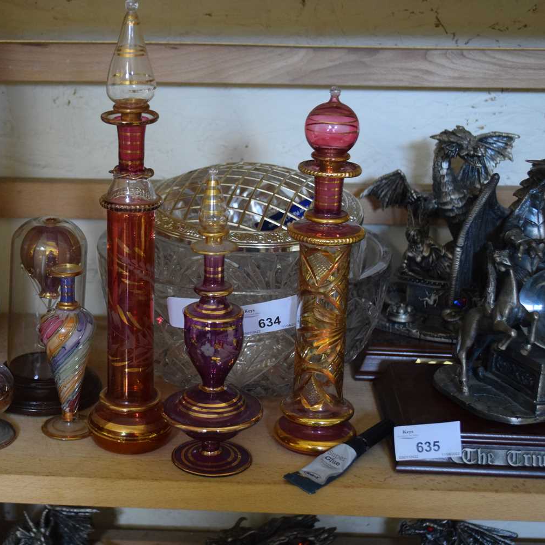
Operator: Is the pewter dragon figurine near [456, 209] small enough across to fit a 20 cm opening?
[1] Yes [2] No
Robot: 1
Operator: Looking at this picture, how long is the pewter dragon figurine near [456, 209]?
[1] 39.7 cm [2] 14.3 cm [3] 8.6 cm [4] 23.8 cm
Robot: 2
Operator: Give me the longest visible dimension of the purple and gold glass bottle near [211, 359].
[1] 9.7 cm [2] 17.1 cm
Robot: 2
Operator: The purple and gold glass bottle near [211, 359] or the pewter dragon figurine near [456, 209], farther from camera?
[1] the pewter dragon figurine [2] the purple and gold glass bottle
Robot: 1
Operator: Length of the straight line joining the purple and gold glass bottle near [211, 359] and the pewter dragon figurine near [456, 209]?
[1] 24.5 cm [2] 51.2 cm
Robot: 1
